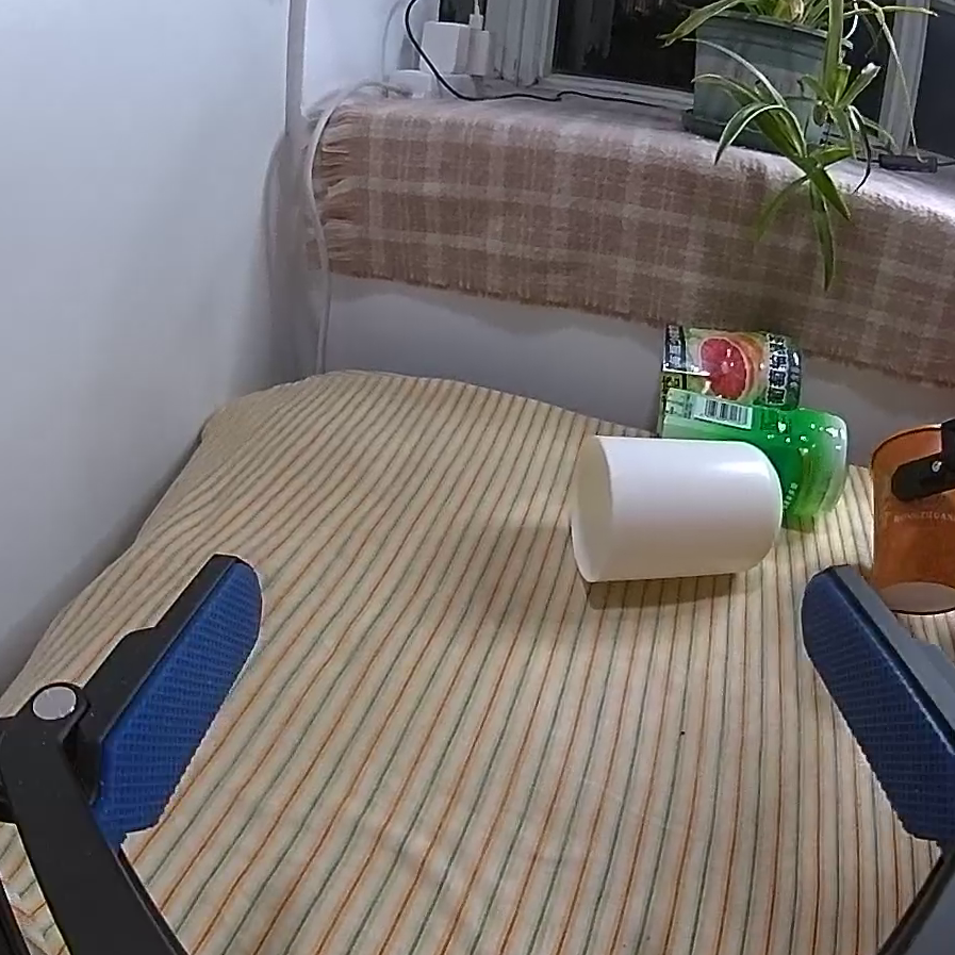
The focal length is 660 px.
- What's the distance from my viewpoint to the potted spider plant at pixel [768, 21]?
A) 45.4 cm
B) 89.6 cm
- A
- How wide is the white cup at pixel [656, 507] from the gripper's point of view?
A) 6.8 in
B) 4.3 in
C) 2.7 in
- C
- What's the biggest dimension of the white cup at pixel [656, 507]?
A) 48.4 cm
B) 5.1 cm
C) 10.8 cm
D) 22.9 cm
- C
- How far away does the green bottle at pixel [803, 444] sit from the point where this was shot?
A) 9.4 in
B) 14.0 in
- B
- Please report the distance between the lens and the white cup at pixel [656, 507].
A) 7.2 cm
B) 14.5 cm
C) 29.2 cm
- C
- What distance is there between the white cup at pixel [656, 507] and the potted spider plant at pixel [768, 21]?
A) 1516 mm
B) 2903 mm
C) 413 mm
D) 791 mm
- C
